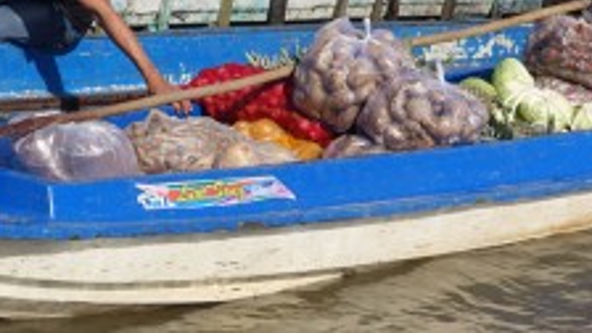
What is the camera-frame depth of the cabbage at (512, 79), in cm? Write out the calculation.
Edge pixels: (498, 62), (519, 96)
Physical size across the view ≈ 16.0 cm
Apparent size = √((519 - 498)² + (96 - 62)²) = 40 px
Focal length ≈ 2180 px
Depth = focal length × physical size / apparent size = 2180 × 16.0 / 40 = 872.0 cm
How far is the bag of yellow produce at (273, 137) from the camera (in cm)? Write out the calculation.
Edge pixels: (238, 121), (320, 158)
Physical size across the view ≈ 32.9 cm
Apparent size = √((320 - 238)² + (158 - 121)²) = 90 px
Depth = focal length × physical size / apparent size = 2180 × 32.9 / 90 = 796.9 cm
